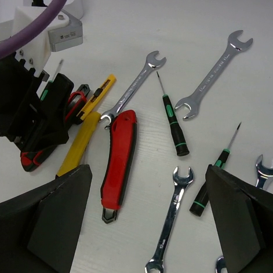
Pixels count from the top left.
how far till the fingertips are even with the small wrench @ 169,222
[centimetres]
2.8
Are the gripper fingertips closer than 8.2 cm to the red knife @ 120,159? (yes/no)
no
Compute the lateral displacement of the small wrench @ 169,222 from the center of the fingertips. [centimetres]
2.9 to the right
